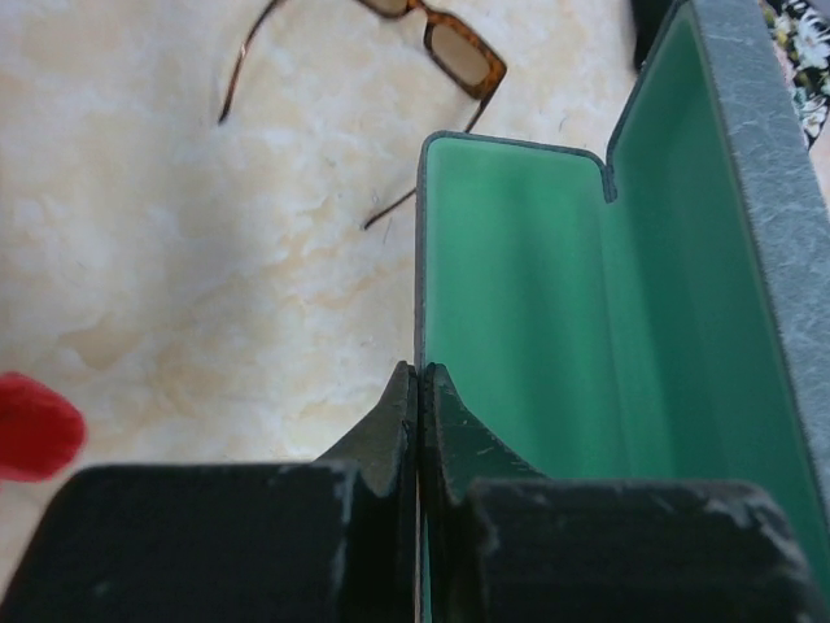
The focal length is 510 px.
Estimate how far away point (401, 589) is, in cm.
6.7
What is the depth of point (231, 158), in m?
0.318
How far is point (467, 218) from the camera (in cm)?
17.7
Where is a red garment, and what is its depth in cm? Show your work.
Pixel: (42, 427)
Opposite edges: (42, 384), (42, 479)
Span in the image = 479 − 384 = 95 px
True span ≈ 2.5 cm
Distance = focal length × true span ÷ span in the image = 510 × 2.5 ÷ 95 = 13.4 cm
